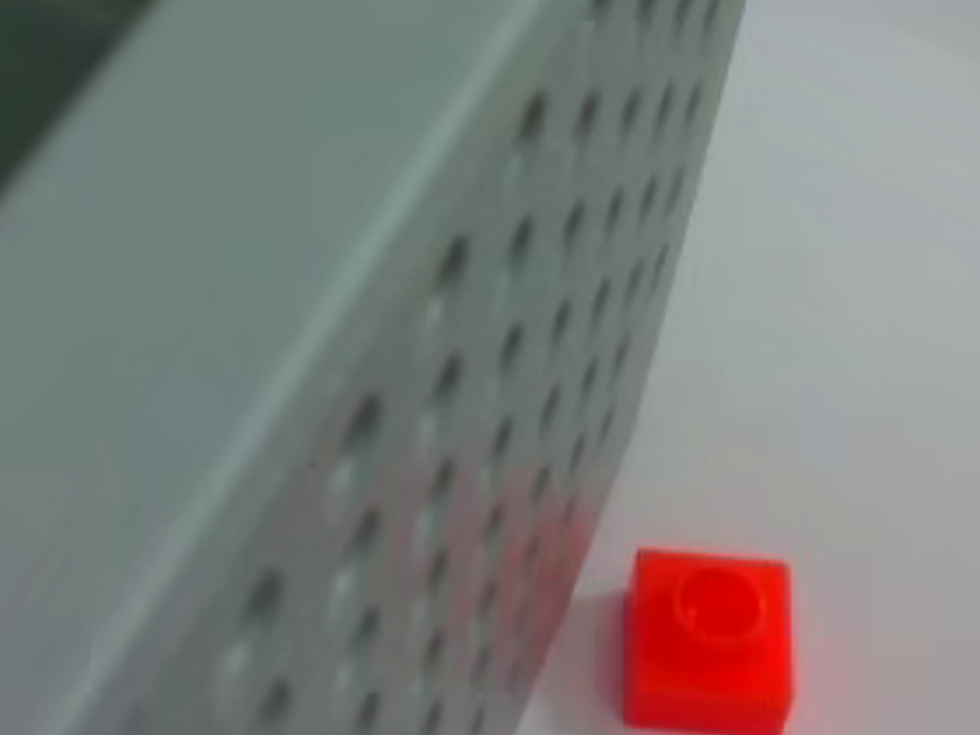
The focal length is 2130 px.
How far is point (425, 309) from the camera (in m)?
0.103
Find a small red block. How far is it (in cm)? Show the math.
Pixel: (712, 645)
Edge pixels: (621, 637), (792, 654)
Span in the image = √((792 - 621)² + (654 - 637)²) = 172 px
Physical span ≈ 1.7 cm
Depth = focal length × physical span / span in the image = 2130 × 1.7 / 172 = 21.1 cm
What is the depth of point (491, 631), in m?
0.160
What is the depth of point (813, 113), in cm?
26.9
